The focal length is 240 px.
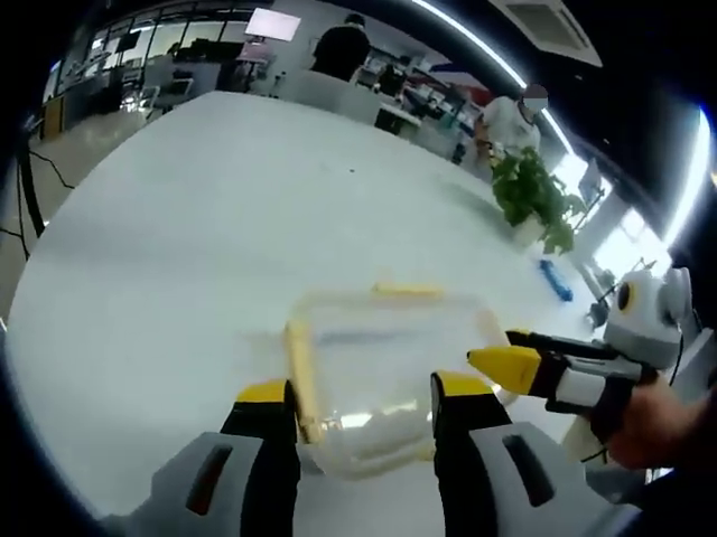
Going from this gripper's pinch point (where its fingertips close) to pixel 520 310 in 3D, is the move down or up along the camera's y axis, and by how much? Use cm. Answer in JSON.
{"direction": "down", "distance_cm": 3.0}

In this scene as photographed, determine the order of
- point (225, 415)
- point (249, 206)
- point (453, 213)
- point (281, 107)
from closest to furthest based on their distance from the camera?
point (225, 415) < point (249, 206) < point (453, 213) < point (281, 107)

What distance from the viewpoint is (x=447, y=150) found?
2.206m

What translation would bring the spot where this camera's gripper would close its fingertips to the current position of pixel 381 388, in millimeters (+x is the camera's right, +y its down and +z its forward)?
(16, 53, 61)

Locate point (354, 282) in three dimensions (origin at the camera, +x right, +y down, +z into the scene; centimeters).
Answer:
(-1.2, 1.5, 25.3)

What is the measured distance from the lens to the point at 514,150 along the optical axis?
47.83 inches

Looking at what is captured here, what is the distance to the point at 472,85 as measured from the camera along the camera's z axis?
3.790 metres

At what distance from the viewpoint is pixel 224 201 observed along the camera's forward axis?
0.811 feet

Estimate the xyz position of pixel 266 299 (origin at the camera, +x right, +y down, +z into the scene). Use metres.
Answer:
(-0.088, 0.027, 0.194)

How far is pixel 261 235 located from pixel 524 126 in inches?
68.56

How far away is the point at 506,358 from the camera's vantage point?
0.381 ft

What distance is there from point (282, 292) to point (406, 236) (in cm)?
22.2

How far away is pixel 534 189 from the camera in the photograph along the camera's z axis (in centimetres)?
53.5

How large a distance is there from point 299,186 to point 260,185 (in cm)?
6.2

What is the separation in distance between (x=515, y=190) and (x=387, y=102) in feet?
11.957

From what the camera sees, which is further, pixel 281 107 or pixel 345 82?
pixel 345 82

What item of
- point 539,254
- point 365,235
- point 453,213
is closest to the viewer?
point 365,235

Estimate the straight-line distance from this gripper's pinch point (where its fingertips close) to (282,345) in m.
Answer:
0.081

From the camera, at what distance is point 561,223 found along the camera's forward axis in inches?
21.99

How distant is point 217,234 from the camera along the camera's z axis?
0.213m

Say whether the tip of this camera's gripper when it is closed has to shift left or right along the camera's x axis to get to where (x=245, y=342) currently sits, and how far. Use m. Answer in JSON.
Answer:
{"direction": "left", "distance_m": 0.091}

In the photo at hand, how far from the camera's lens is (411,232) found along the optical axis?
38.2 centimetres

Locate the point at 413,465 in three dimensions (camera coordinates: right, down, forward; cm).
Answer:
(4.0, 16.3, 14.3)

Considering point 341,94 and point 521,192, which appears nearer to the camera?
point 521,192

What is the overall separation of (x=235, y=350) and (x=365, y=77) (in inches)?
200.32

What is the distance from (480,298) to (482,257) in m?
0.138

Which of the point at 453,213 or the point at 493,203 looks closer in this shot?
the point at 453,213
